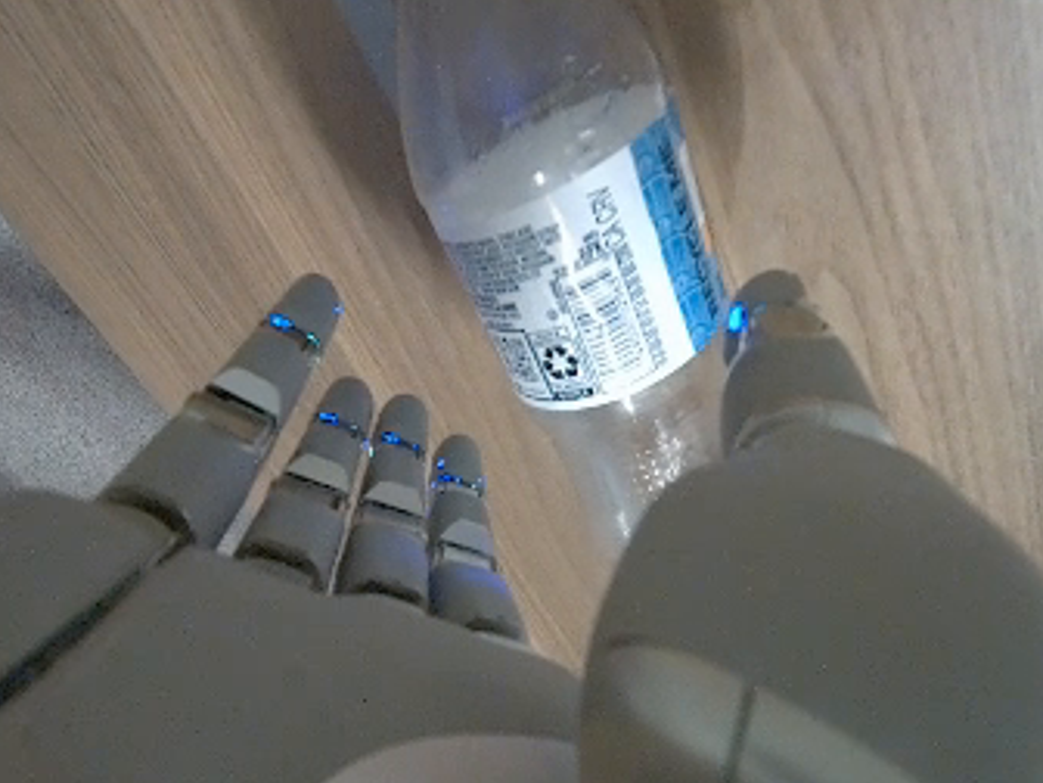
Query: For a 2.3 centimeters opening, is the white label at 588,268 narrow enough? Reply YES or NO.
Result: NO.
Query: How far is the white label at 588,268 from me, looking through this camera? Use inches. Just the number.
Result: 6
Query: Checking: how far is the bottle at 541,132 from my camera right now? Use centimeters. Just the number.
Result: 14
